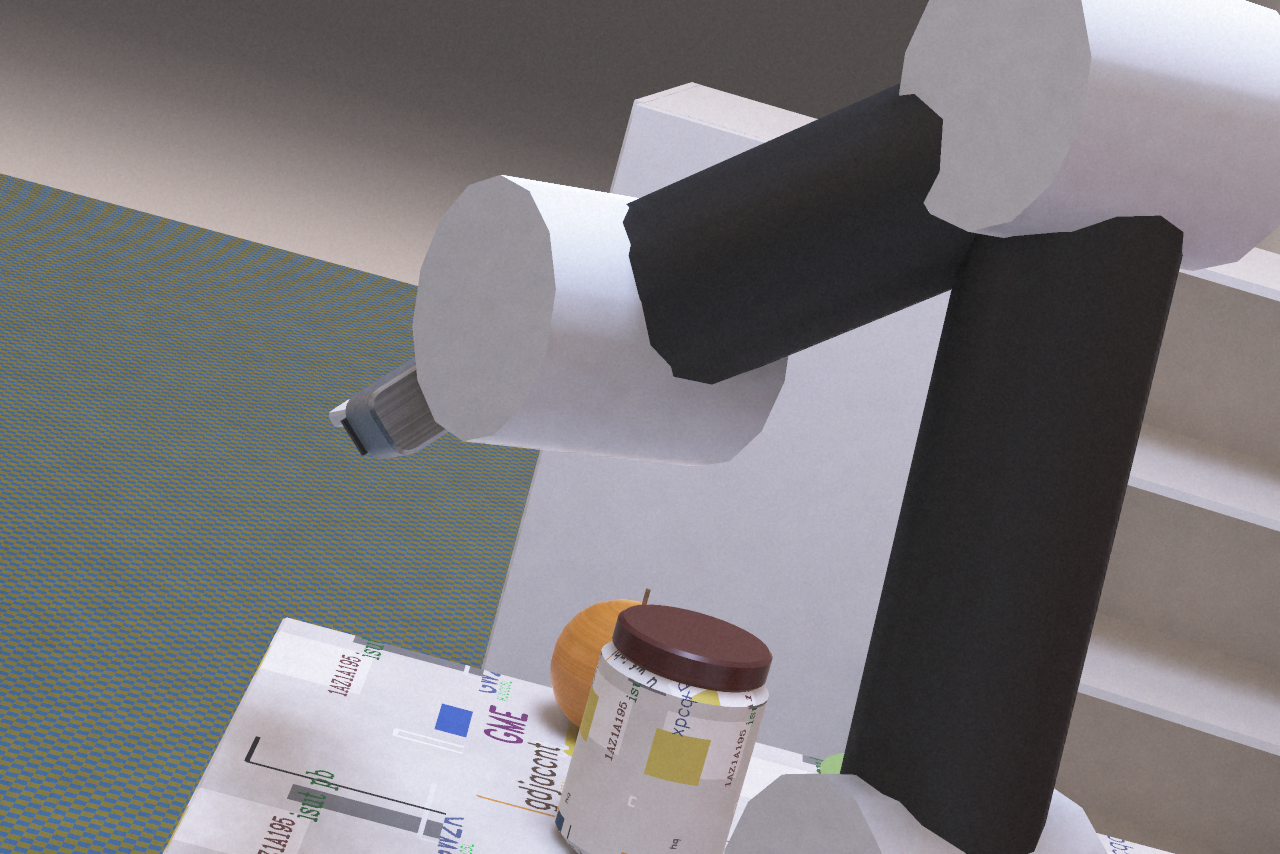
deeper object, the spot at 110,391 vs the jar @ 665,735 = the spot at 110,391
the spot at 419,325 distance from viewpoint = 3.6 ft
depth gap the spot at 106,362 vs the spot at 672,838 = 10.7 ft
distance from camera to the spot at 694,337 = 3.4 ft
